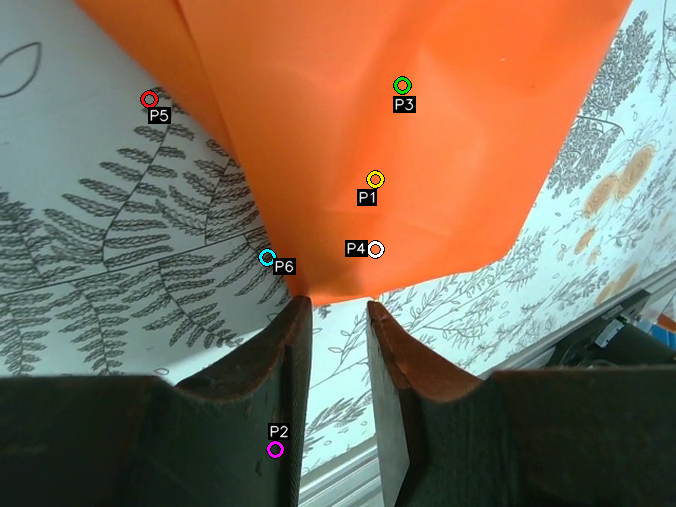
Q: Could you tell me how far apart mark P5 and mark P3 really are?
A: Around 0.069 meters.
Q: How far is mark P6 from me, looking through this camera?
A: Its depth is about 0.131 meters.
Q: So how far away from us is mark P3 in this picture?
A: Mark P3 sits about 0.119 meters away.
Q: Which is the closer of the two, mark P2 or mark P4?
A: Mark P2 is closer to the camera.
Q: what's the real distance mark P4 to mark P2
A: approx 0.083 meters
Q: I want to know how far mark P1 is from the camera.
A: Close to 0.130 meters.
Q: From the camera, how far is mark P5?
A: 0.089 meters.
